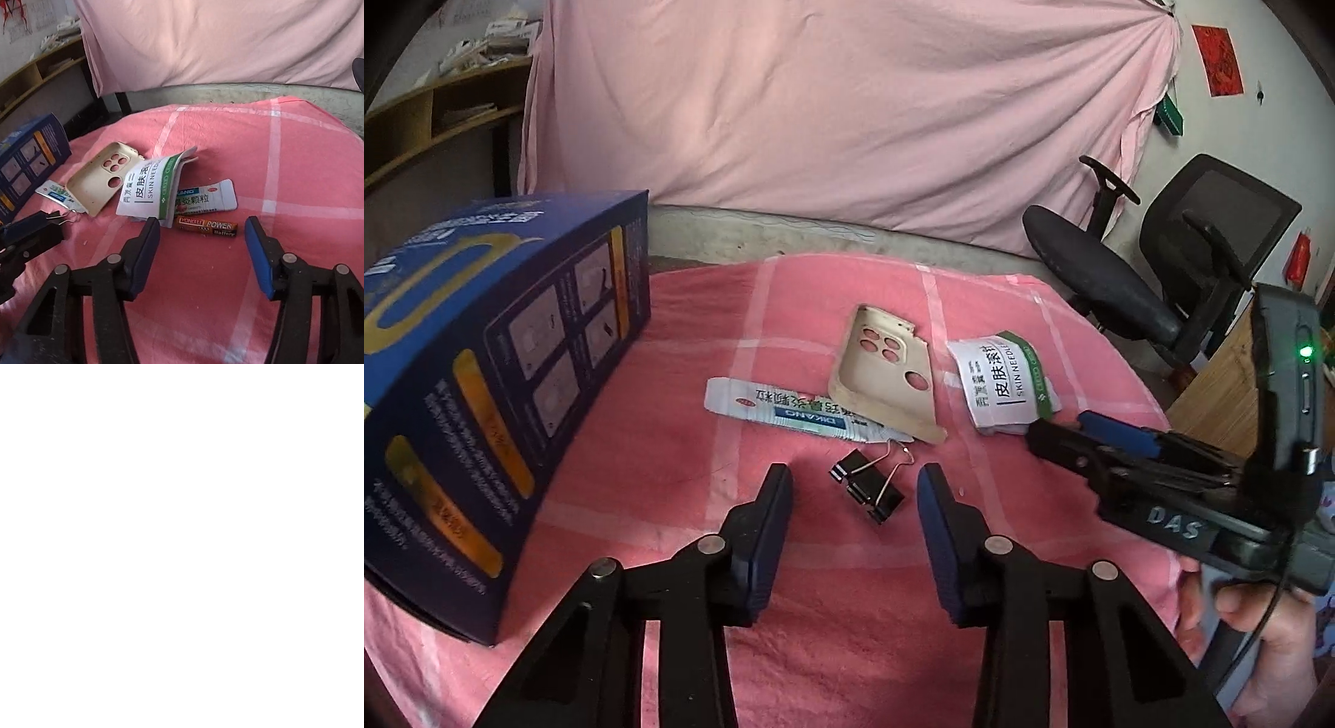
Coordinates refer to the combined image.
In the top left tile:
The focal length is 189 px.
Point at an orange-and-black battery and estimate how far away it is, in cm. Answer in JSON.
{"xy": [208, 226], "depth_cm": 11.2}
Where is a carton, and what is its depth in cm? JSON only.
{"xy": [151, 190], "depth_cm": 12.2}
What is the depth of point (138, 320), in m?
0.075
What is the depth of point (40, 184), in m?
0.187
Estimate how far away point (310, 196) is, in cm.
11.3
